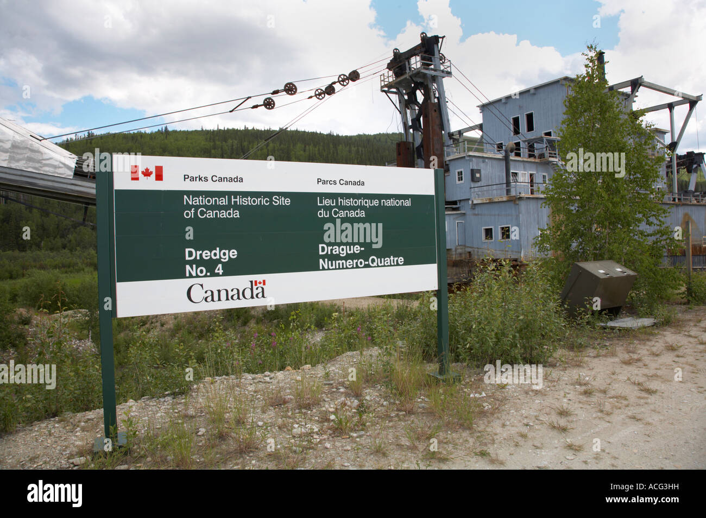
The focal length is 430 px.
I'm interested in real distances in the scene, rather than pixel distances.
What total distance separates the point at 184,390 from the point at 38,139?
22.4ft

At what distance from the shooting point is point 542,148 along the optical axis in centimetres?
3012

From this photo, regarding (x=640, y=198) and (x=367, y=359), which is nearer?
(x=367, y=359)

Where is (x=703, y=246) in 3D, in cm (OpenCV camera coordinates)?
(2170, -79, 2650)

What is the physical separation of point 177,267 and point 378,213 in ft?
7.43

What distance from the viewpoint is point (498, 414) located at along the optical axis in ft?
14.5

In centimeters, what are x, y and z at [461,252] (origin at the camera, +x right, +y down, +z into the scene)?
(605, -38, 2373)

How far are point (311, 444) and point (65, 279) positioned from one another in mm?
22396

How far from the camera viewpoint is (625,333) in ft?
27.3

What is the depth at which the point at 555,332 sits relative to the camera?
6.55 metres

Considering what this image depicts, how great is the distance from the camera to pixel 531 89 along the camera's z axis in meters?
30.6

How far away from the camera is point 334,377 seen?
5.63 metres

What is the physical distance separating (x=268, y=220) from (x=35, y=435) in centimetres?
301

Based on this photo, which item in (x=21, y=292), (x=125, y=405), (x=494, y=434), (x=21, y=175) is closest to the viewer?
(x=494, y=434)

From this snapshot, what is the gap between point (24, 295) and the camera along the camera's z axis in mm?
18438

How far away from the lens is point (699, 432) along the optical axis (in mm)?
3918

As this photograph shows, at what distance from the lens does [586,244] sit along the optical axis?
1039 centimetres

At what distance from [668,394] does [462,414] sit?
8.68ft

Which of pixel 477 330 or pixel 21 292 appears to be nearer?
pixel 477 330

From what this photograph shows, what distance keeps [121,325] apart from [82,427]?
50.9ft

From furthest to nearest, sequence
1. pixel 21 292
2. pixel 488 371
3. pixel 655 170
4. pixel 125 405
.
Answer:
1. pixel 21 292
2. pixel 655 170
3. pixel 488 371
4. pixel 125 405

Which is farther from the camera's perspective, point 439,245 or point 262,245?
point 439,245
